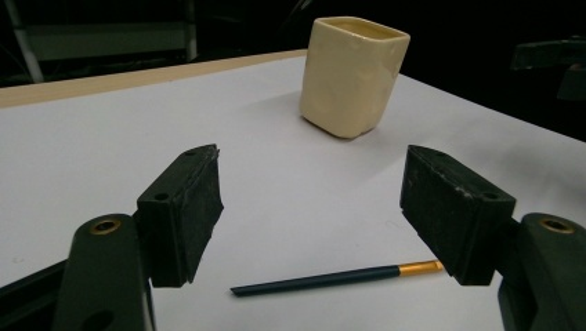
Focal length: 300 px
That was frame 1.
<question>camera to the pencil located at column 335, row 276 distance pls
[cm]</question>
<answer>18.5 centimeters</answer>
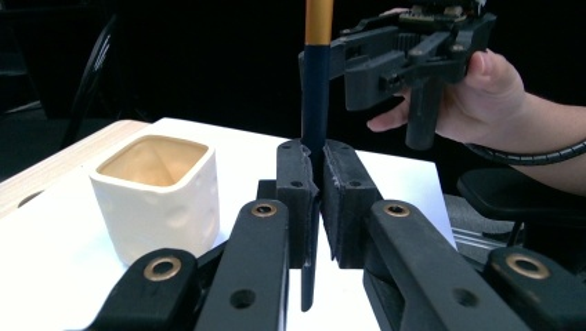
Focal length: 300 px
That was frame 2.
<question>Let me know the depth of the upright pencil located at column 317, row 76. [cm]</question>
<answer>8.3 centimeters</answer>
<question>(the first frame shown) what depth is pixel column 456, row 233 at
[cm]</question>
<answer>7.9 centimeters</answer>
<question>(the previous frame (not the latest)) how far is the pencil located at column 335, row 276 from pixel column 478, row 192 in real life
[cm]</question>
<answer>12.9 centimeters</answer>
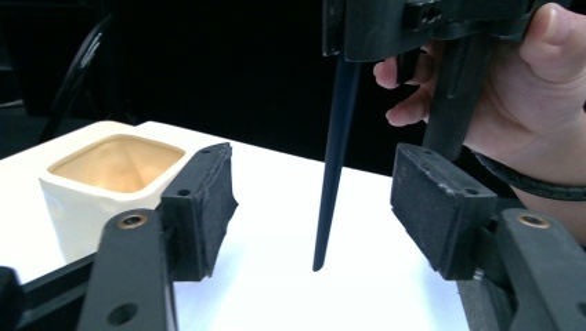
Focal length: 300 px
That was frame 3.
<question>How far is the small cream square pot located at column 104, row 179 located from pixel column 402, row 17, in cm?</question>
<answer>25.9 centimeters</answer>
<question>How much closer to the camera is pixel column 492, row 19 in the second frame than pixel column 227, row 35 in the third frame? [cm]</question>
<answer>68.5 centimeters</answer>
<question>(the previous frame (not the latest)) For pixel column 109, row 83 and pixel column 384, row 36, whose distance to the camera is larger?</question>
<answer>Pixel column 109, row 83</answer>
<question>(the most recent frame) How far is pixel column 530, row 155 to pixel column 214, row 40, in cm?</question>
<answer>90.2 centimeters</answer>
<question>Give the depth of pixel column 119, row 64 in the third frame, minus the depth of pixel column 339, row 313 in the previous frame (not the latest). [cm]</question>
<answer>89.1 centimeters</answer>
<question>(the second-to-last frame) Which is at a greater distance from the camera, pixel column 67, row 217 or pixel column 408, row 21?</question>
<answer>Pixel column 67, row 217</answer>
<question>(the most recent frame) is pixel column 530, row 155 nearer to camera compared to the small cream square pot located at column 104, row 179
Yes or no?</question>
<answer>Yes</answer>
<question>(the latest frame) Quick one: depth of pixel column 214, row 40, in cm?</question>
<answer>92.3 centimeters</answer>
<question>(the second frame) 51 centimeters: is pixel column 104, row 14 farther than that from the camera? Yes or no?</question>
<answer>Yes</answer>
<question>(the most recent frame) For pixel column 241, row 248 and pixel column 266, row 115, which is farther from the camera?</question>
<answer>Pixel column 266, row 115</answer>
